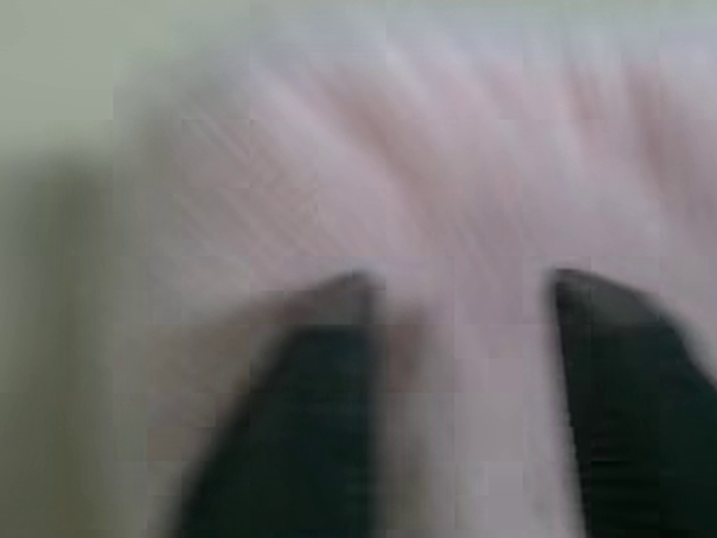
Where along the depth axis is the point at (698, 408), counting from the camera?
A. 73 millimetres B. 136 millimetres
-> A
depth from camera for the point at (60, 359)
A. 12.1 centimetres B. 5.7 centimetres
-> A
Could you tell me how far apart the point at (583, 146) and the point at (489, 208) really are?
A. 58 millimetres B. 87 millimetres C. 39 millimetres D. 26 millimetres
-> D
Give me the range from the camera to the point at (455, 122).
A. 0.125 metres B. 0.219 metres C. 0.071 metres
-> A
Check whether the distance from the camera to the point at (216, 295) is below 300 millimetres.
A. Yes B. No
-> A
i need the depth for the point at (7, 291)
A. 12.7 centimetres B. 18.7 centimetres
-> A
